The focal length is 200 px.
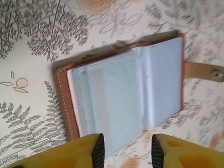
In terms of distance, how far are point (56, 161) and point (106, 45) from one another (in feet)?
0.391

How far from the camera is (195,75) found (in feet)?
0.822

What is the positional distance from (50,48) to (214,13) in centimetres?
23.4

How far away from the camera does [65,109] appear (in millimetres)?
162

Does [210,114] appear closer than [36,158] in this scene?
No

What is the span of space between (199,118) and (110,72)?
0.211 meters

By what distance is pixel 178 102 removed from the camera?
9.74 inches

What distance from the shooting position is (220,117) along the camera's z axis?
36.8 centimetres

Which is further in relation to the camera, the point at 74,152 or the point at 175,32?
the point at 175,32

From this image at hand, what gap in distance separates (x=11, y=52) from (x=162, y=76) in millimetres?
145

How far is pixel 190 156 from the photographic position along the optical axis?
7.0cm

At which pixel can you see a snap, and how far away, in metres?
[218, 74], 0.230 metres

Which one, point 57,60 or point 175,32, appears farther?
point 175,32

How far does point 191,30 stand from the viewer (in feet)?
0.796

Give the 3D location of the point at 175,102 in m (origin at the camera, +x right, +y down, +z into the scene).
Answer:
(0.078, 0.023, 0.242)

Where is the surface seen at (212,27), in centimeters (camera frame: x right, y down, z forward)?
(14.2, -8.0, 27.0)

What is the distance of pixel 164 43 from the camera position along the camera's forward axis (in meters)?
0.202

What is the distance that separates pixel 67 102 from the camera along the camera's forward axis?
0.160 metres
